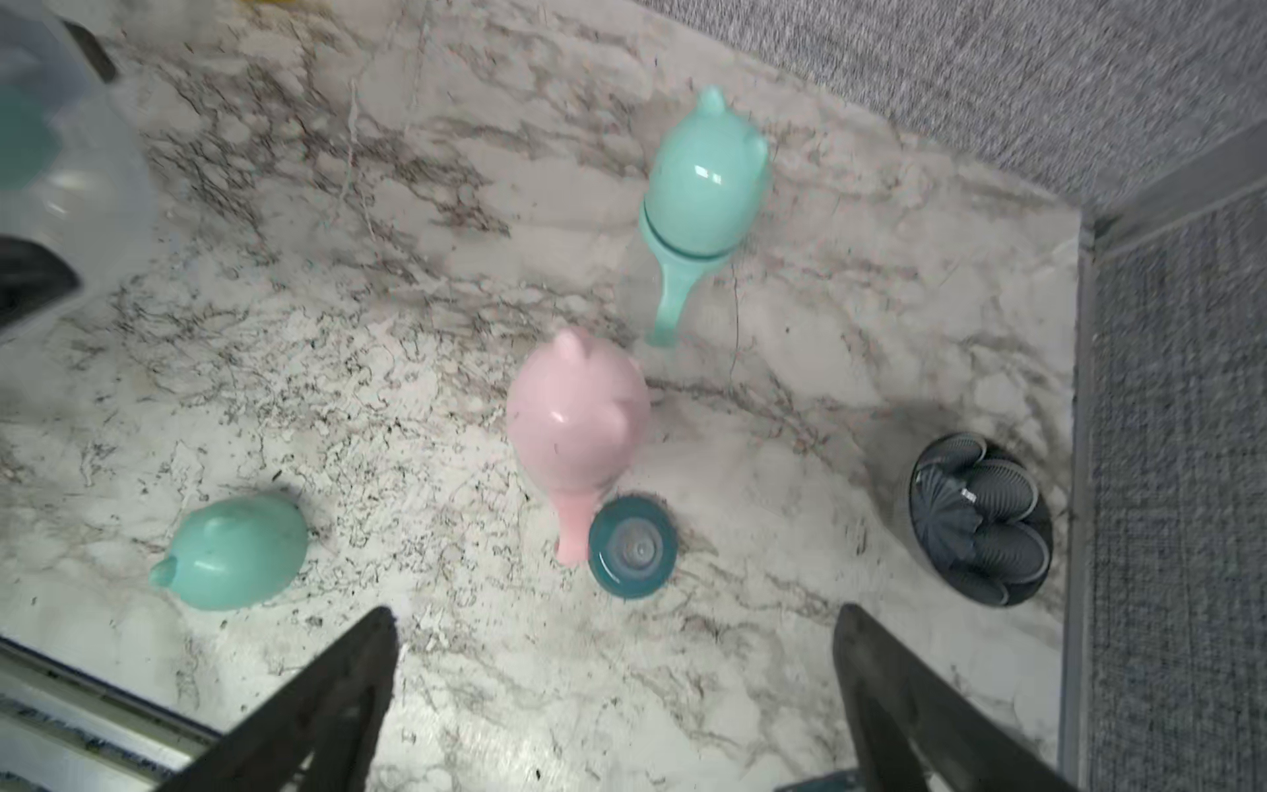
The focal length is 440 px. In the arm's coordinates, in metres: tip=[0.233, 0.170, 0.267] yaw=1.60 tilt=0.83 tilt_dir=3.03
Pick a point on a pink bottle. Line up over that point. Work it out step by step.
Pink bottle: at (578, 405)
Going straight down, the gripper lands at: (569, 583)
Error right in the image ≈ -0.008 m (measured in the arm's xy plane; from this camera angle, the point appears right of the landing spot)
Error up in the image ≈ 0.069 m
Image right, in the arm's axes = (cos(yaw), sin(yaw)) = (cos(1.60), sin(1.60)) = (-0.029, 1.000)
Image up, in the arm's axes = (-sin(yaw), cos(yaw)) = (-1.000, -0.029)
Move = error right · image right + error up · image up = -0.008 · (-0.029, 1.000) + 0.069 · (-1.000, -0.029) = (-0.069, -0.010) m
Target = tip + move = (0.233, 0.170) + (-0.069, -0.010) = (0.164, 0.160) m
Length of the move = √((-0.069)² + (-0.010)²) = 0.070 m
Already lined up (within 0.02 m)? 0.070 ≥ 0.02, so no
